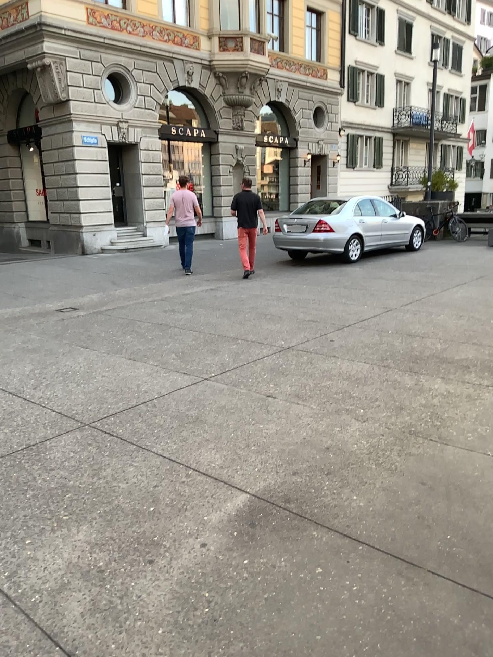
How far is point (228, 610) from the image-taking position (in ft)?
6.43

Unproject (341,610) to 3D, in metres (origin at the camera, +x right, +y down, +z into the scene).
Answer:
(0.33, 1.01, 1.93)

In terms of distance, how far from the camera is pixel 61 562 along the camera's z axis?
226 cm

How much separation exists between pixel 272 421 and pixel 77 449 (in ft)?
4.05

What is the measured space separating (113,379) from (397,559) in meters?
2.90

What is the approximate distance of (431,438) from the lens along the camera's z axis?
3221 millimetres

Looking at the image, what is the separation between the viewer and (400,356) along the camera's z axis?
15.7 feet

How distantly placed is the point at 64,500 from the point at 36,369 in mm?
2360

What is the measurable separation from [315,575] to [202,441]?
1.35 m

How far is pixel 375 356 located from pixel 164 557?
119 inches

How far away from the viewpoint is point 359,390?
13.4ft

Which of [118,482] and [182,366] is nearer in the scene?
[118,482]

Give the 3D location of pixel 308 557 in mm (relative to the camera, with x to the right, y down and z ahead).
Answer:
(248, 943, 2236)

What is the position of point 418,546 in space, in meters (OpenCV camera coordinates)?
(0.71, 0.91, 2.27)

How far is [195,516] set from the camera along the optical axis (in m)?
2.55

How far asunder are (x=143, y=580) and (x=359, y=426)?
1764 mm

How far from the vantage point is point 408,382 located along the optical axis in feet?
13.7

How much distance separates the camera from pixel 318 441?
328cm

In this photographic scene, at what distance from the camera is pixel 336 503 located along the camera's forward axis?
2.61 metres
